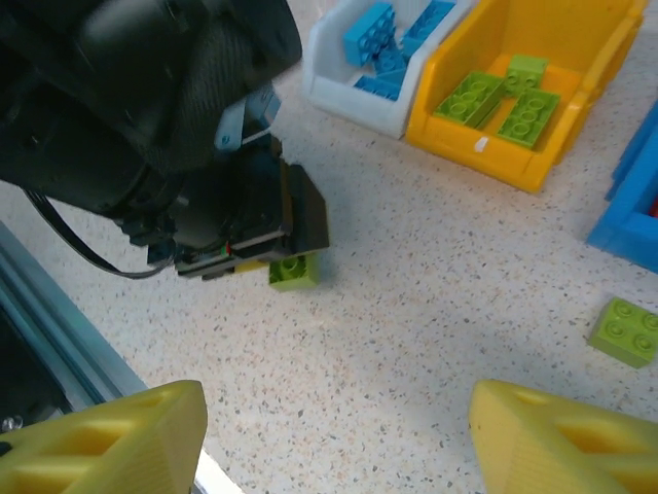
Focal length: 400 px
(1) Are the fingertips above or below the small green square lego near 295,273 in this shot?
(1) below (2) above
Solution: 1
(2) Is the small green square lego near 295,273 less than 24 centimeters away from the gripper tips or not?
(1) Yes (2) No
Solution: 1
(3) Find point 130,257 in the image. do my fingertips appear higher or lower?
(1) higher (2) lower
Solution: 2
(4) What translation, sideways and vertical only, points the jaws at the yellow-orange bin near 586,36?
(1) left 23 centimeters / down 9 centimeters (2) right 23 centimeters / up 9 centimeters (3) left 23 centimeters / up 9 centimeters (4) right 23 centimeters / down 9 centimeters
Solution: 2
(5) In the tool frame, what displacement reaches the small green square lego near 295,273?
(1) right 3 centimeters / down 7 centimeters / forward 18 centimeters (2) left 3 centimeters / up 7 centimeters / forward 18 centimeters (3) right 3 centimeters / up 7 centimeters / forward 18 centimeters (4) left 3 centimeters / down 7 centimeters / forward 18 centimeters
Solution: 4
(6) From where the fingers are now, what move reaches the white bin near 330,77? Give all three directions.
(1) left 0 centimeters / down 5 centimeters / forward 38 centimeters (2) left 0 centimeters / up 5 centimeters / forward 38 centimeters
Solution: 2
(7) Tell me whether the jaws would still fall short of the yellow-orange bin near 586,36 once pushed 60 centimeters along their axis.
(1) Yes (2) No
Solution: 2
